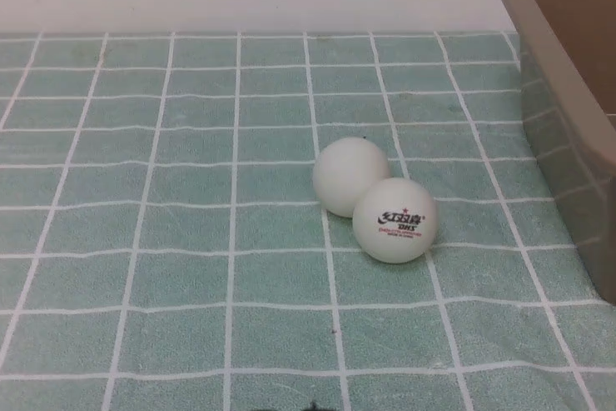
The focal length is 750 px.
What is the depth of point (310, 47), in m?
0.53
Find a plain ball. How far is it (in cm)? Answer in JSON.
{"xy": [350, 175], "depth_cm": 36.9}
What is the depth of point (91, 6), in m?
0.54
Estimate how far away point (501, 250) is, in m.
0.36
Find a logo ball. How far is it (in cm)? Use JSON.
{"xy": [394, 220], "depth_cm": 33.9}
